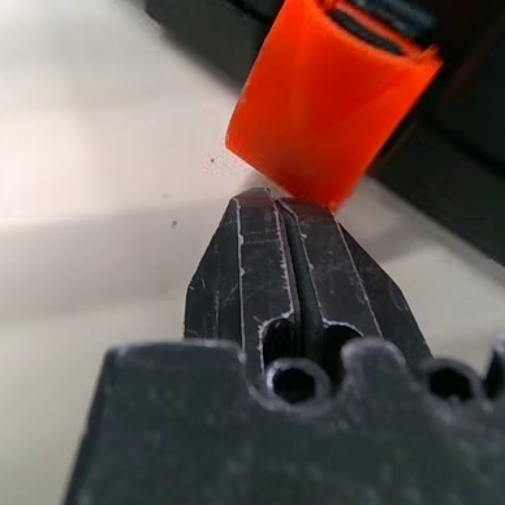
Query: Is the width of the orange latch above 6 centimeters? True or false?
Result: False.
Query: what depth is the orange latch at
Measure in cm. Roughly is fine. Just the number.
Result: 8
